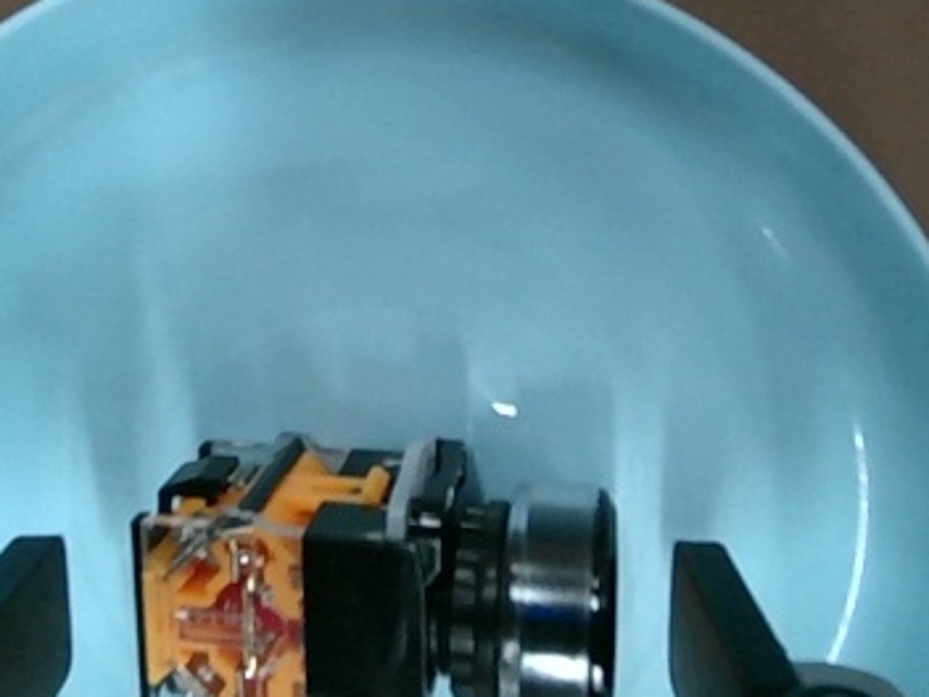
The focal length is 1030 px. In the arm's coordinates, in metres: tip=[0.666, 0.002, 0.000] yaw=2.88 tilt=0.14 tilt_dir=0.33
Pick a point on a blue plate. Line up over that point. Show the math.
Blue plate: pixel (347, 186)
Where the gripper would land: (369, 598)
Error right in the image: about -0.001 m
Error up in the image: about 0.067 m
Image right, in the arm's axes = (cos(yaw), sin(yaw)) = (cos(2.88), sin(2.88)) = (-0.966, 0.259)
Image up, in the arm's axes = (-sin(yaw), cos(yaw)) = (-0.259, -0.966)
Move = error right * image right + error up * image up = -0.001 * (-0.966, 0.259) + 0.067 * (-0.259, -0.966) = (-0.016, -0.065) m
Goal = tip + move = (0.666, 0.002) + (-0.016, -0.065) = (0.650, -0.063) m
Length of the move = sqrt((-0.016)^2 + (-0.065)^2) = 0.067 m
Lined up before the move (within 0.02 m)? 0.067 >= 0.02, so no
